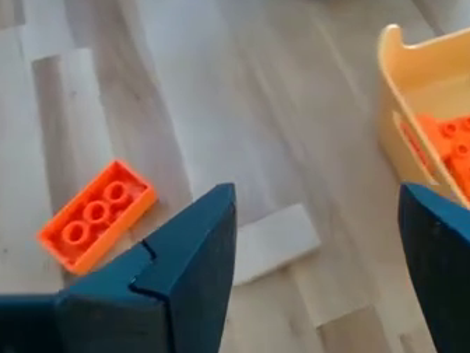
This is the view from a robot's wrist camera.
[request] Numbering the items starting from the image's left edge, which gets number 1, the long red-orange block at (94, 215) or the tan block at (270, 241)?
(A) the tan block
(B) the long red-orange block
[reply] B
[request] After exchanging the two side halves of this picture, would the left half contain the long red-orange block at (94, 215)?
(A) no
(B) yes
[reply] A
